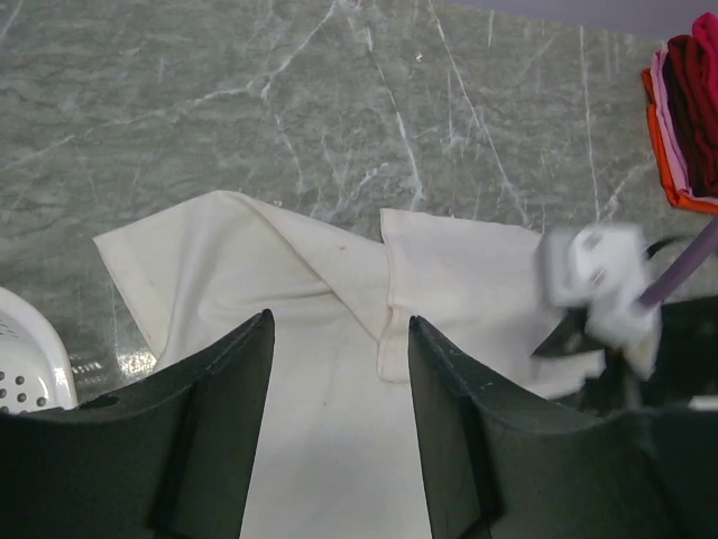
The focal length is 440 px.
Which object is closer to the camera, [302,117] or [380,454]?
[380,454]

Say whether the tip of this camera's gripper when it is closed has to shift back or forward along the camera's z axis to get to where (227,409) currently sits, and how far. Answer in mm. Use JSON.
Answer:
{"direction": "back", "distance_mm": 51}

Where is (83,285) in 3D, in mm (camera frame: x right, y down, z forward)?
(-209, 10, 333)

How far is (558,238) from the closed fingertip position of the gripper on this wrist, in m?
0.12

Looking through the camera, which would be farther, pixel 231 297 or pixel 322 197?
pixel 322 197

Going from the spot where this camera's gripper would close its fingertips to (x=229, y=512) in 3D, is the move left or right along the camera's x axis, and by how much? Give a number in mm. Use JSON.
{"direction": "left", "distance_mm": 24}

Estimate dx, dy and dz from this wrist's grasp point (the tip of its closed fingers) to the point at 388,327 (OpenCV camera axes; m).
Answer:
(0.034, 0.032, 0.245)

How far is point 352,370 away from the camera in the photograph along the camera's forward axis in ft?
1.23

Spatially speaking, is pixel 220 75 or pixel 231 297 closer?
pixel 231 297

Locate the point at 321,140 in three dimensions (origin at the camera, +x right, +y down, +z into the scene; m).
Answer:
(-0.035, -0.129, 0.432)

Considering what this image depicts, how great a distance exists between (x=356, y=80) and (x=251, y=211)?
7.60 inches

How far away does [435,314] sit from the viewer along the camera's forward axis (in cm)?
41.0

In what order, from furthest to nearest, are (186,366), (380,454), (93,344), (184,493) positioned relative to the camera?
(380,454) → (93,344) → (186,366) → (184,493)

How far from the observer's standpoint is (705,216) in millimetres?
580

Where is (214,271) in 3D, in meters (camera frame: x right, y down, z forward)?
(-0.119, -0.001, 0.365)

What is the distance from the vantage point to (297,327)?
1.220 ft

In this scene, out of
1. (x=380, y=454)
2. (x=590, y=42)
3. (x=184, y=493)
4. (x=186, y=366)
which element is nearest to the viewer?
(x=184, y=493)

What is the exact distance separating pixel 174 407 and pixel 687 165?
673mm

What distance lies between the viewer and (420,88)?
0.49 meters

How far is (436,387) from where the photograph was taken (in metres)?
0.10

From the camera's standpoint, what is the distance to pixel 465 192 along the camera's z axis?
46.8 cm

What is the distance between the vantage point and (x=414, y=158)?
0.46m

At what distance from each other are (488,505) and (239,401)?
0.07m

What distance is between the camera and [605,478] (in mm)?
38

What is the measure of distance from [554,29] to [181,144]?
20.54 inches

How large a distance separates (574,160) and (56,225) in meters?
0.55

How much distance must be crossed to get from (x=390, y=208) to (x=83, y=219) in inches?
10.50
